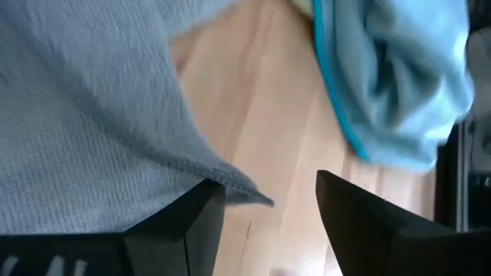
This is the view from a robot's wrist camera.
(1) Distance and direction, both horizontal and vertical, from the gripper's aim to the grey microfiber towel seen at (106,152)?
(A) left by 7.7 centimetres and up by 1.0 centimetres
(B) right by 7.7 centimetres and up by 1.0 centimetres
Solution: A
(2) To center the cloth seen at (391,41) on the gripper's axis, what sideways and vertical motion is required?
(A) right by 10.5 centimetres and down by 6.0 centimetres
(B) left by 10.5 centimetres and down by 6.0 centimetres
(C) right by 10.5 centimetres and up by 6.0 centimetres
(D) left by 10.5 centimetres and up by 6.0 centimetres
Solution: C
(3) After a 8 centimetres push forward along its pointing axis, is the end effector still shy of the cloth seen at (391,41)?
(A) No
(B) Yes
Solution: B
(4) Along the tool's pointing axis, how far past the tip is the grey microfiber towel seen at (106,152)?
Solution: 0.9 centimetres
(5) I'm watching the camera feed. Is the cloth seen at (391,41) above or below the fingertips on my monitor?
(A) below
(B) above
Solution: B
